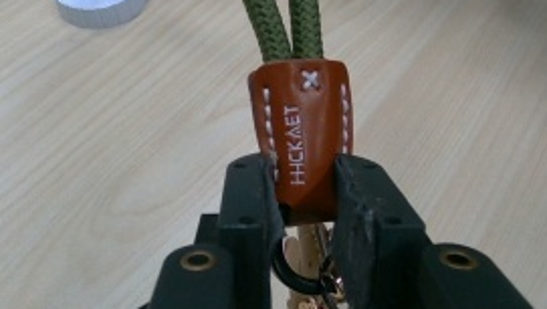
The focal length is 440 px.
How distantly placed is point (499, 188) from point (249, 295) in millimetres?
200

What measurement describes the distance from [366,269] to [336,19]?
0.245m

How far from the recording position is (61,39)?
267mm

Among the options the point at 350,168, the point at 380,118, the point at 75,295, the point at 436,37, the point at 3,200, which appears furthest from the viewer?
the point at 436,37

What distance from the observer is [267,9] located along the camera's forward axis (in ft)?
0.303

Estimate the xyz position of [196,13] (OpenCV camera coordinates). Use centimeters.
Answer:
(-5.0, -9.3, 28.7)

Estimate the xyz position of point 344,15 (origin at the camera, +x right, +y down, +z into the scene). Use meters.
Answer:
(0.047, -0.094, 0.297)

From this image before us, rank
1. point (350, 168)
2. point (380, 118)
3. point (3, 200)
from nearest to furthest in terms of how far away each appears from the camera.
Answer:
point (350, 168) < point (3, 200) < point (380, 118)

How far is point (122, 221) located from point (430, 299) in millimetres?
173

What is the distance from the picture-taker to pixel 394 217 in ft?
0.248

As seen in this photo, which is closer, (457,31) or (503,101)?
(503,101)

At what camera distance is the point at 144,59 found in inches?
10.37

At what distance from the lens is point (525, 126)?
0.256m

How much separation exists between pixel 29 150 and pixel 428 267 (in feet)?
0.719

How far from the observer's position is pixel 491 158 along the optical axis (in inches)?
9.52

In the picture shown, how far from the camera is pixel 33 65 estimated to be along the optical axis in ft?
0.837

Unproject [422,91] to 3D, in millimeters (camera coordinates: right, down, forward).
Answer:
(90, -38, 265)

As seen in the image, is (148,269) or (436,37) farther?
(436,37)

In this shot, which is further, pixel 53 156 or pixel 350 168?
pixel 53 156

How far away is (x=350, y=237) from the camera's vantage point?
0.279 ft

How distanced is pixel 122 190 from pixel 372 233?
0.553 ft

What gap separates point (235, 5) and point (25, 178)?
6.63 inches

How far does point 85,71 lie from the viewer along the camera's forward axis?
0.255 meters
